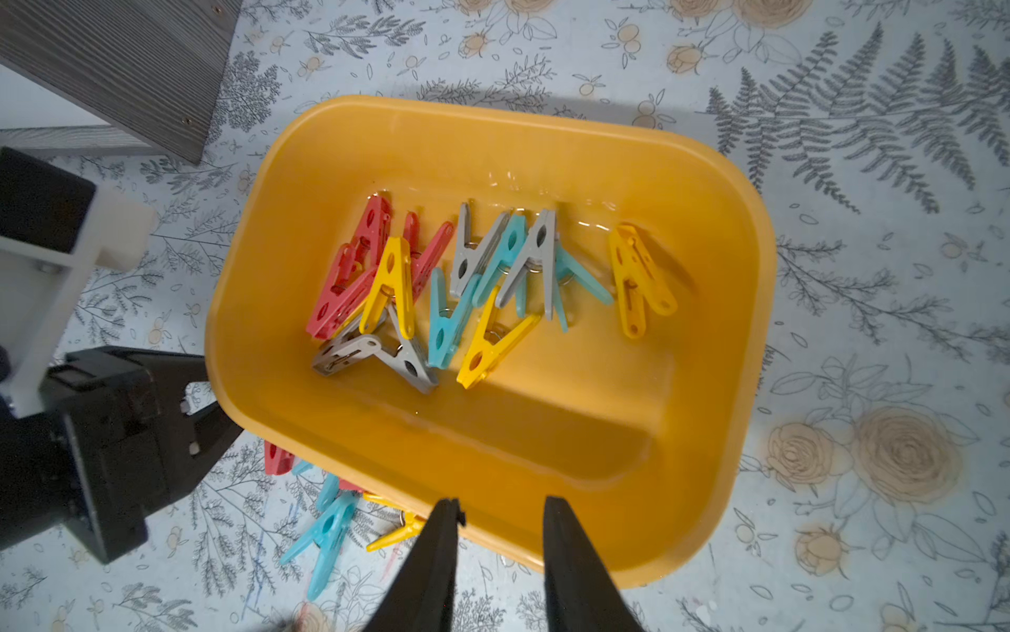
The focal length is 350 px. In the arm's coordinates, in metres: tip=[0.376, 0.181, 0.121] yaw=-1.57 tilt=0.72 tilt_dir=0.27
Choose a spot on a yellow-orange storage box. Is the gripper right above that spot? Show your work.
Yellow-orange storage box: pixel (546, 438)
Going straight down, the gripper lands at: (544, 461)
Offset right in the picture ≈ 0.001 m
Offset up in the picture ≈ 0.011 m
Picture right, in the arm's axes = (cos(yaw), sin(yaw)) = (cos(-1.57), sin(-1.57)) = (0.001, -1.000)
Picture up, in the arm's axes = (-sin(yaw), cos(yaw)) = (1.000, 0.001)
Move = offset right × picture right + offset up × picture up = 0.001 × (0.001, -1.000) + 0.011 × (1.000, 0.001) = (0.011, -0.001) m
Target = tip + move = (0.376, 0.181) + (0.011, -0.001) = (0.387, 0.180) m
Distance to move = √(0.011² + (-0.001)²) = 0.011 m
Lined up (within 0.02 m)? 0.011 < 0.02, so yes
